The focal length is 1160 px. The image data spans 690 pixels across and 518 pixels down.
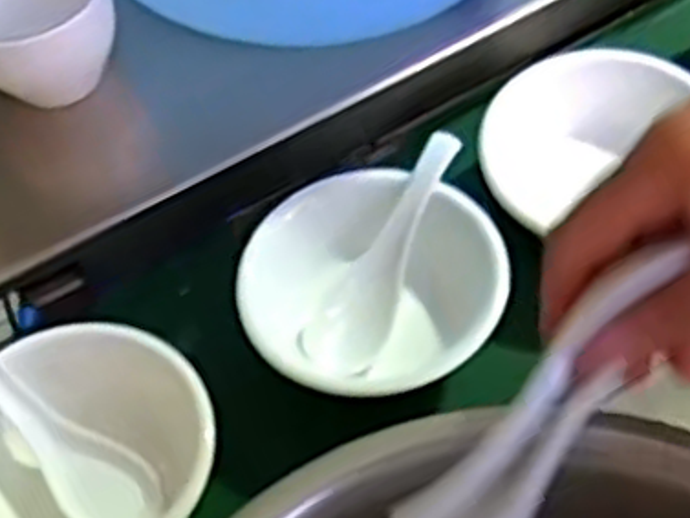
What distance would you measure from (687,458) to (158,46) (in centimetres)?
39.5

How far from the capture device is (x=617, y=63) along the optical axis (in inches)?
21.85

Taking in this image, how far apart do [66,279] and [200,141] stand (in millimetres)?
139

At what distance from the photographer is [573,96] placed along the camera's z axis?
0.567 m

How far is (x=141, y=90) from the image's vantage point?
63.7 cm

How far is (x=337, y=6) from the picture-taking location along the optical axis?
606 millimetres

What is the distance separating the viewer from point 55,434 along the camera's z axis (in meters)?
0.487

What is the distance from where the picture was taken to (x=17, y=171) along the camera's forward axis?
61.7 centimetres

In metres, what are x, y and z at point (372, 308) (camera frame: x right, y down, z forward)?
(0.013, 0.022, 0.516)

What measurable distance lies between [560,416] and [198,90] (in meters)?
0.375

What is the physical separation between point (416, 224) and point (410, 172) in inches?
0.97

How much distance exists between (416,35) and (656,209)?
385 millimetres

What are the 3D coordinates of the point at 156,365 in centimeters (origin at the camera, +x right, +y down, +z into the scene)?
(-7.9, 4.5, 48.9)

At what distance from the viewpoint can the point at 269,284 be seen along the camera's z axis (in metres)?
0.509

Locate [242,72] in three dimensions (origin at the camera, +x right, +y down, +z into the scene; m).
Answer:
(-0.056, -0.103, 0.656)

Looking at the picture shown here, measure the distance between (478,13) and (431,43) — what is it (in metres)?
0.032

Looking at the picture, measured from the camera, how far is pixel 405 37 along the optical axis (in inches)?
26.14

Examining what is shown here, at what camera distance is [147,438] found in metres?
0.489
